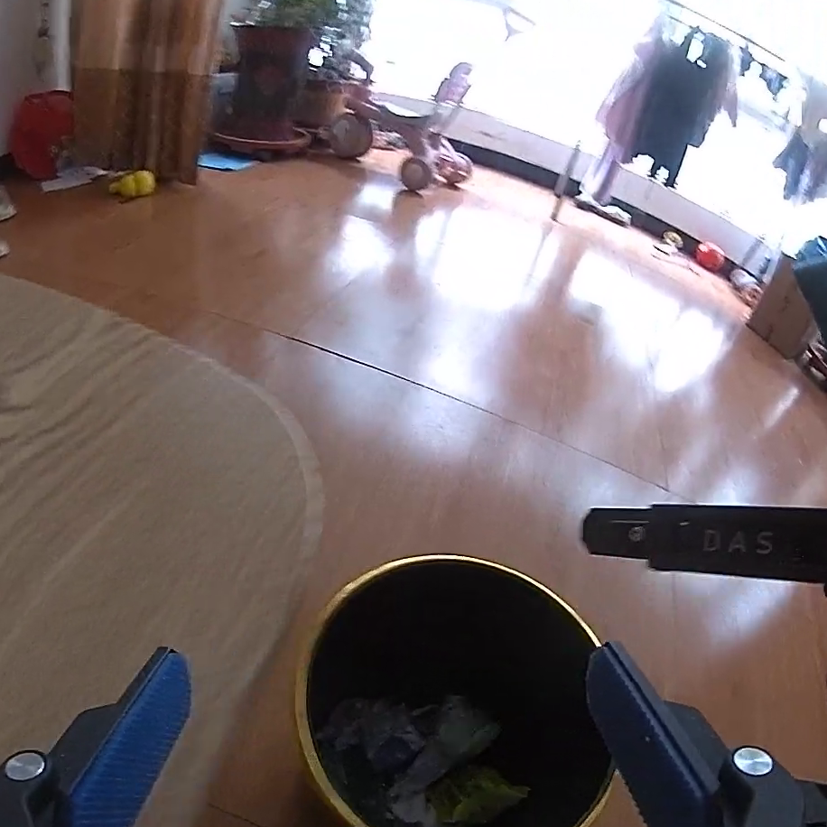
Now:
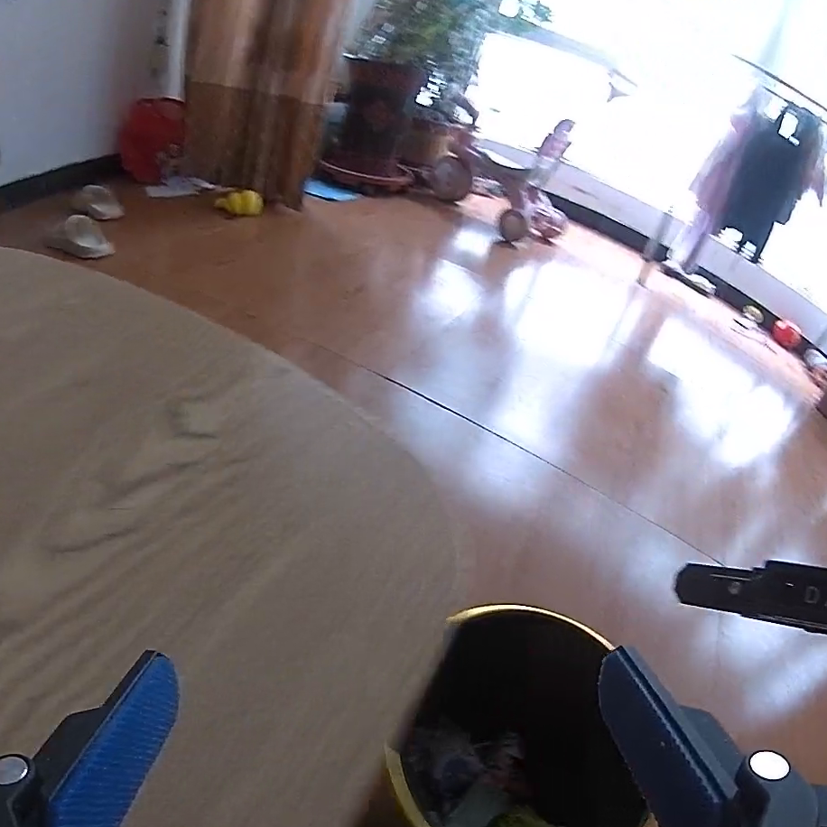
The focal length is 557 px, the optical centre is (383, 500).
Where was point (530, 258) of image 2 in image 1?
[438, 205]
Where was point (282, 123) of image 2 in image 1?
[170, 99]
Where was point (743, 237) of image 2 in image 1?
[656, 163]
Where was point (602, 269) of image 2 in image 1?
[514, 209]
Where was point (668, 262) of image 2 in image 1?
[581, 196]
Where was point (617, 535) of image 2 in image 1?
[554, 472]
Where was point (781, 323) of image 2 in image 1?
[703, 246]
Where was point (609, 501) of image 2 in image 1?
[542, 438]
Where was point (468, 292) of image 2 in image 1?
[376, 244]
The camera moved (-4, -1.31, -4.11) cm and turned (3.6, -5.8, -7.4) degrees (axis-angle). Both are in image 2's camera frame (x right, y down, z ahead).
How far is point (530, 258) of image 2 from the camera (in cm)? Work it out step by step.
Same point in image 1: (438, 205)
Lens distortion: too large to triangulate
Depth by eye ≈ 198.3 cm
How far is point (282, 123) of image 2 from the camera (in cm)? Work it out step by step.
Same point in image 1: (170, 99)
Lens distortion: too large to triangulate
Depth by eye ≈ 154.0 cm
